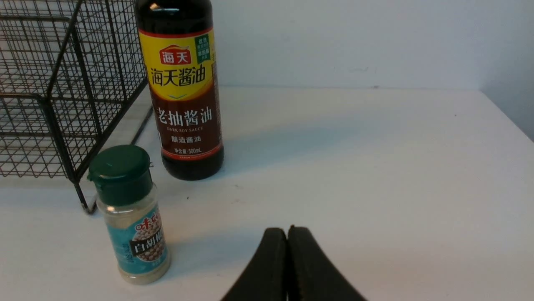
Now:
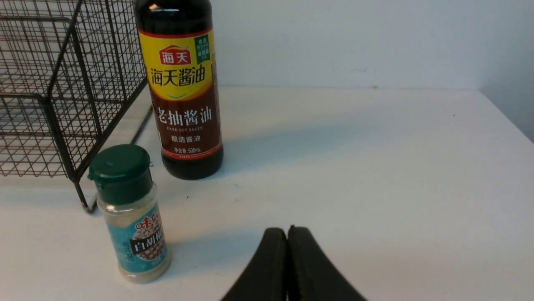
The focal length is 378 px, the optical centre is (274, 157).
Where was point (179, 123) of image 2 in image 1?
[179, 124]
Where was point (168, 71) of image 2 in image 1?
[168, 71]
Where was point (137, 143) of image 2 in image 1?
[137, 143]
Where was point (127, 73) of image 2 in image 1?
[127, 73]
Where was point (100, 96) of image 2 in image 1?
[100, 96]
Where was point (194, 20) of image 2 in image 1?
[194, 20]
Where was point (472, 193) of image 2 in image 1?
[473, 194]
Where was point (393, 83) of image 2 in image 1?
[394, 83]
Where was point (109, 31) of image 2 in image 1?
[110, 31]
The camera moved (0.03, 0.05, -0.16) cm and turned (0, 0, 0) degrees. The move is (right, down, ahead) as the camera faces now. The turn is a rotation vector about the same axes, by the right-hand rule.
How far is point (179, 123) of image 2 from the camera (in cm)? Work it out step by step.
In image 1: (179, 124)
Lens distortion: small
With the camera's turn undone = (179, 124) rotated by (0, 0, 0) degrees = (179, 124)
Disparity in y = 124 - 123 = 1 px, too small to triangulate
Depth by eye: about 35.6 cm
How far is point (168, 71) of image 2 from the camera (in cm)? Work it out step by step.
In image 1: (168, 71)
Lens distortion: small
With the camera's turn undone = (168, 71) rotated by (0, 0, 0) degrees = (168, 71)
Disparity in x = 168 - 168 = 0 px, too small to triangulate
Depth by eye: about 32.5 cm
